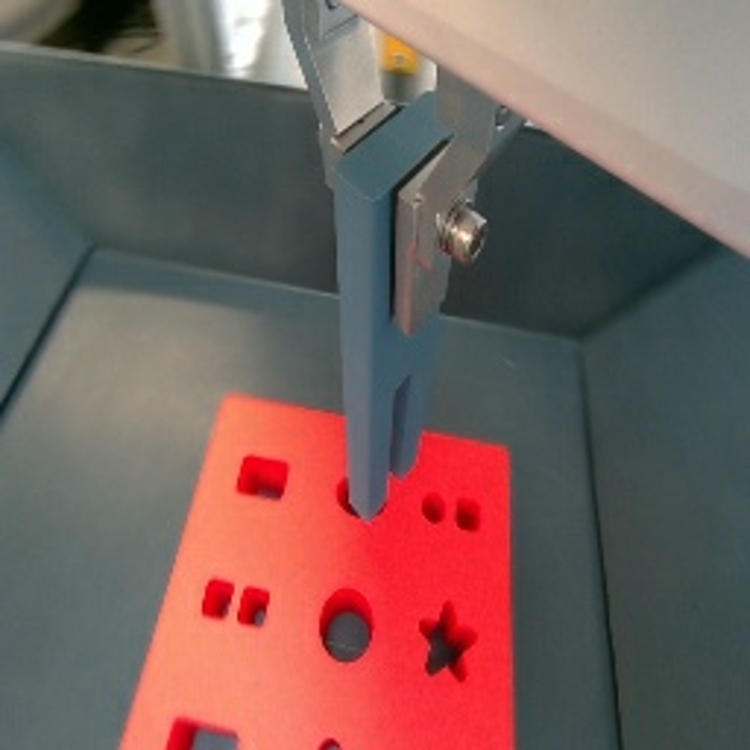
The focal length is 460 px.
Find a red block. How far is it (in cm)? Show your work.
Pixel: (270, 552)
Endpoints: (174, 572), (508, 572)
Apparent size = 508 − 174 = 334 px
Real size ≈ 22.5 cm
Distance from the camera = focal length × real size ÷ apparent size = 460 × 22.5 ÷ 334 = 31.0 cm
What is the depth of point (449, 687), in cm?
27.9
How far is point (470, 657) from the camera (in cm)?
28.7
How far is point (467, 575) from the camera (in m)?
0.310
